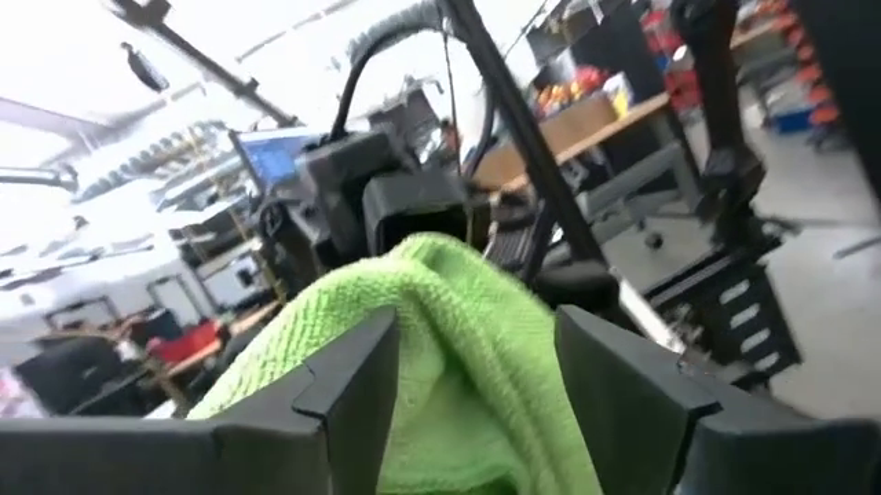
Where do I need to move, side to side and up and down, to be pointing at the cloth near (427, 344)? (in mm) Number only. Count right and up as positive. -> -15, -11
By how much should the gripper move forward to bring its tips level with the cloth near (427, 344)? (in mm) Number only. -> 10
